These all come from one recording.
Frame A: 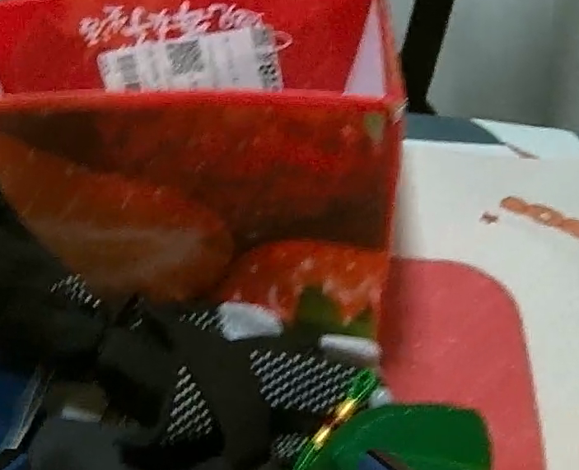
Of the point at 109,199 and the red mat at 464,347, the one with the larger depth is the red mat at 464,347.
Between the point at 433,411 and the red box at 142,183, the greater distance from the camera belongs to the red box at 142,183.
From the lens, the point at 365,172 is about 20.6cm away.
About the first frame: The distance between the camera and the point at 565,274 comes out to 32.3cm.
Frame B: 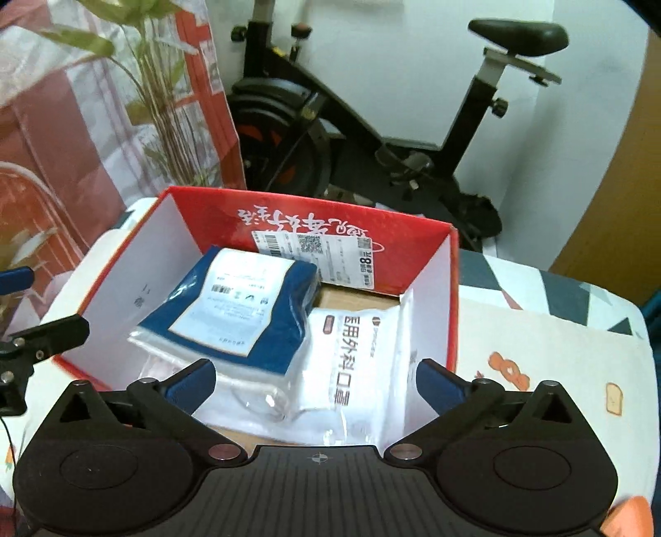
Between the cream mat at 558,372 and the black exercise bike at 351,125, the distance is 73.5cm.
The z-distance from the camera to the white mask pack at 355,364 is 27.7cm.
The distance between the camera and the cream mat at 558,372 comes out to 27.4cm.
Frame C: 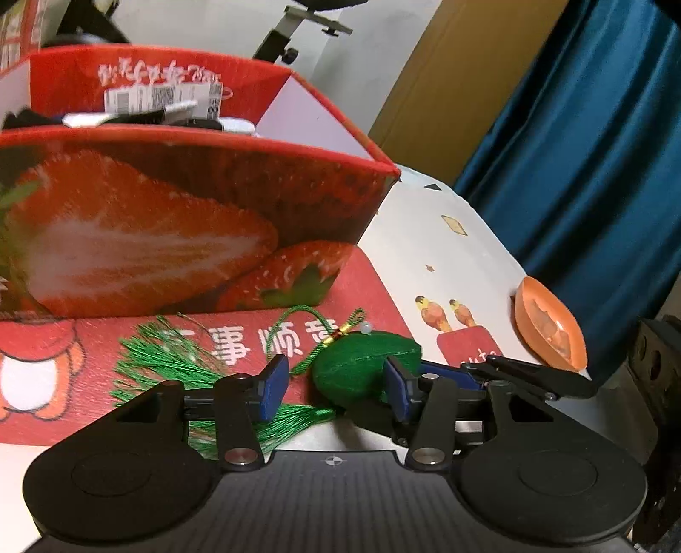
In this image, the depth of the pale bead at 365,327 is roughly 19.3cm.
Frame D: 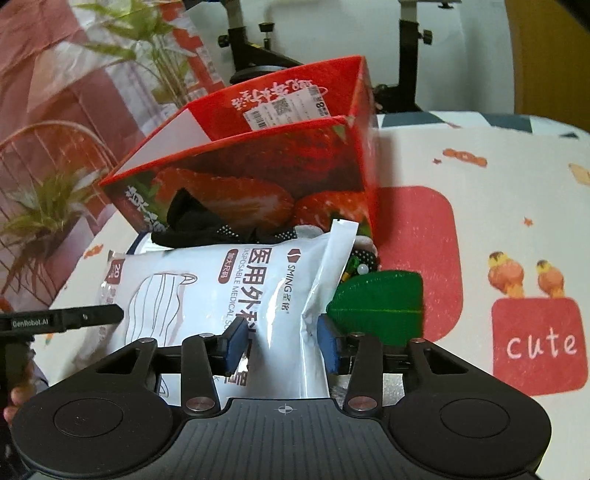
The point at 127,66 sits 47.2cm from the camera.
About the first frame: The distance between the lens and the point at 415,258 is 33.4cm.
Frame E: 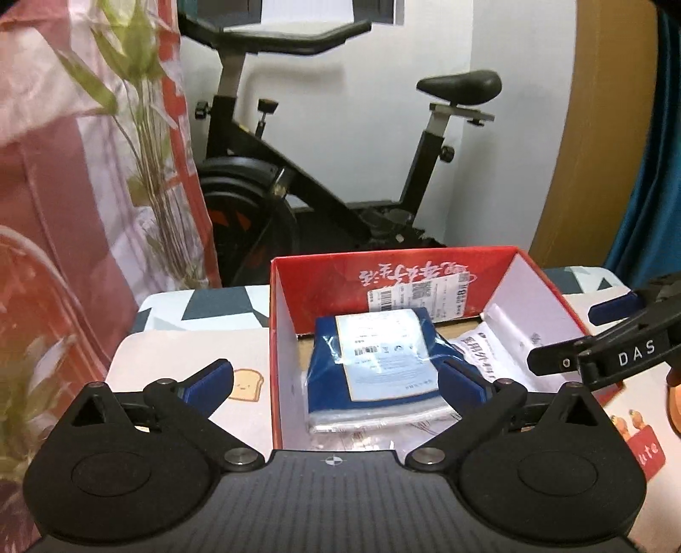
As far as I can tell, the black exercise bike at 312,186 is 84.9cm from the camera.
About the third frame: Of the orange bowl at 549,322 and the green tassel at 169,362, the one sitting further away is the orange bowl.
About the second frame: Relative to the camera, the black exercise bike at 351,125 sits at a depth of 74.0cm.
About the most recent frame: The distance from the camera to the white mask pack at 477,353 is 33.7cm.
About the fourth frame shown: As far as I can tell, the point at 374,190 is 22.7cm from the camera.
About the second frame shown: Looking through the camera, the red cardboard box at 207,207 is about 30.6cm away.
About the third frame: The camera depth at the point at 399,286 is 30.4cm.
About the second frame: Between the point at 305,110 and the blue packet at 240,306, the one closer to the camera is the blue packet at 240,306.
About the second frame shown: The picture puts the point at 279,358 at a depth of 25.7cm.
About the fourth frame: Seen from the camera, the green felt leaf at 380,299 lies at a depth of 14.9cm.
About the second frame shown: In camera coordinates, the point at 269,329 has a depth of 28.3cm.
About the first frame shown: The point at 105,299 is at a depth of 25.2cm.
